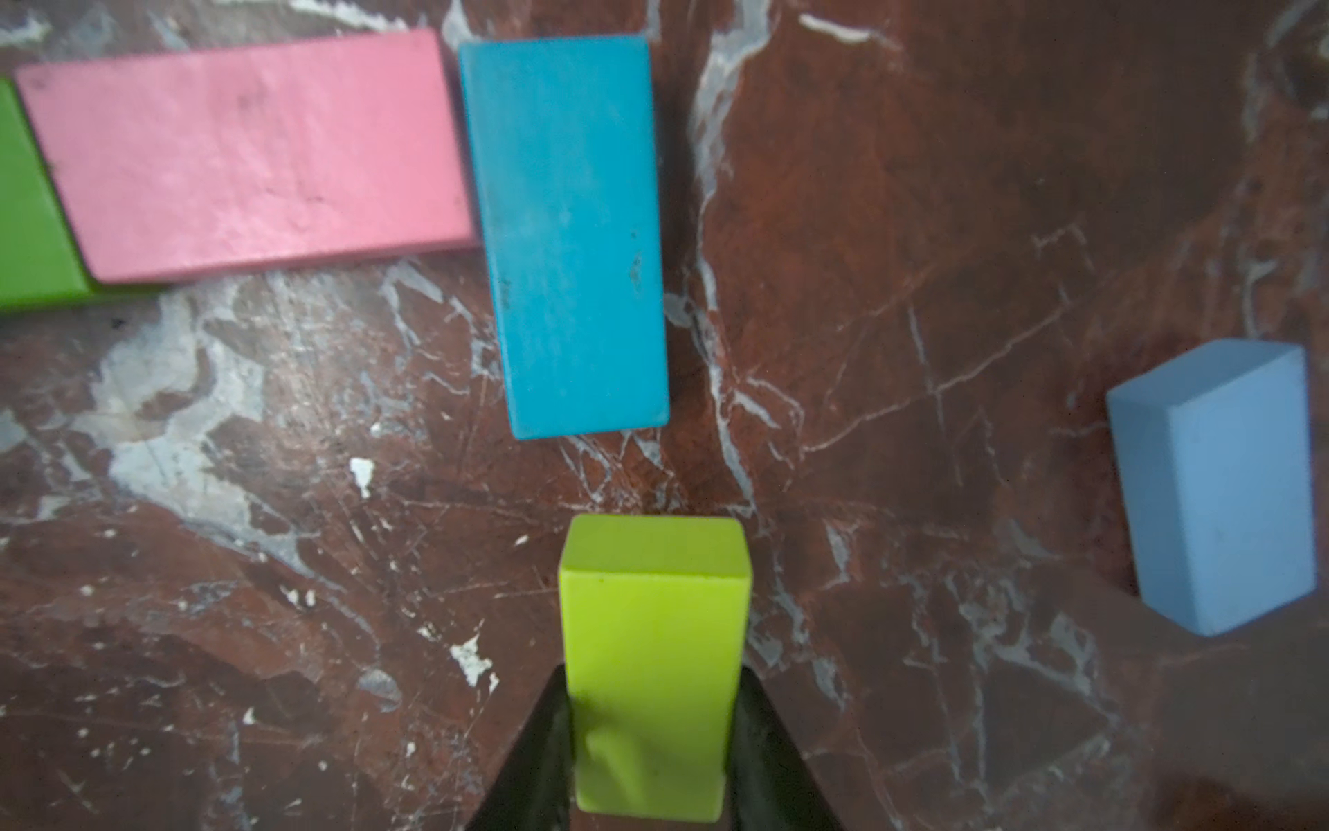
Q: Can I get the width of the teal block at x=568, y=231, in centimeters? No need to be exact.
A: 3
Q: Guess how far the lime green block at x=651, y=646 is from the lens. [centimeters] No need to be exact.
A: 8
Q: how far away is the lime green block at x=651, y=646 from the teal block at x=568, y=231
[centimeters] No need to be exact.
A: 7
Q: distance from camera to the teal block at x=568, y=231, in centimeters? No need to be exact.
A: 8
